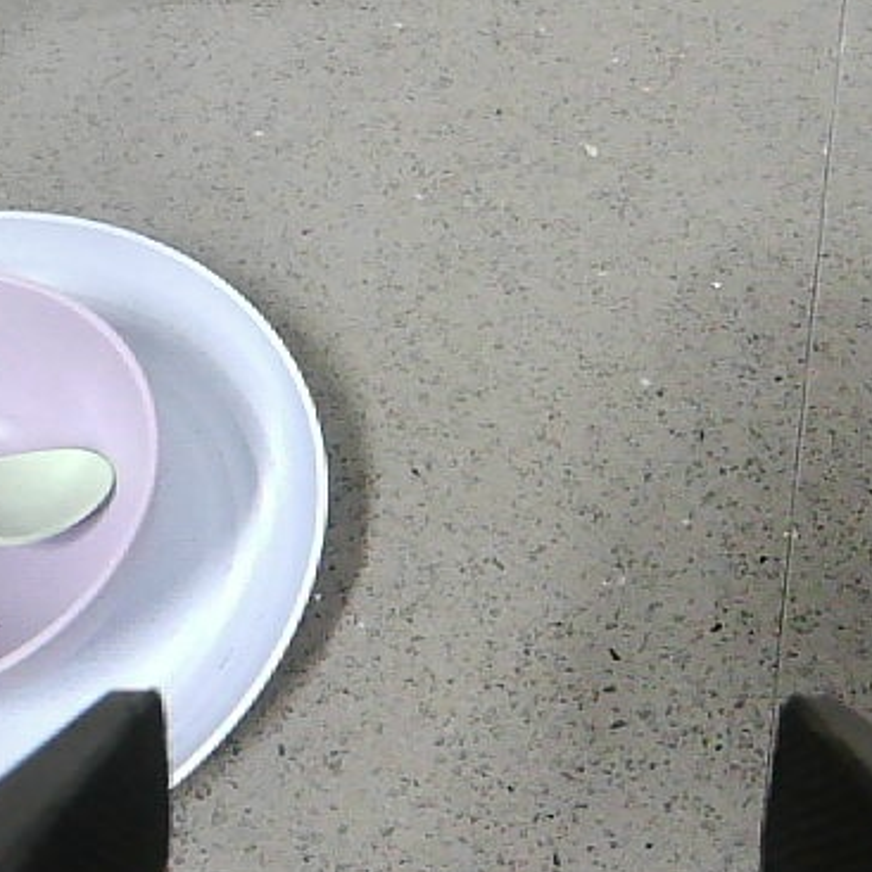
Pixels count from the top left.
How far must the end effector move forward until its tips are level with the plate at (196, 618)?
20.2 cm.

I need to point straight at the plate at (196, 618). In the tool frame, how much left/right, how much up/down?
8.0 cm to the left; 8.7 cm down.

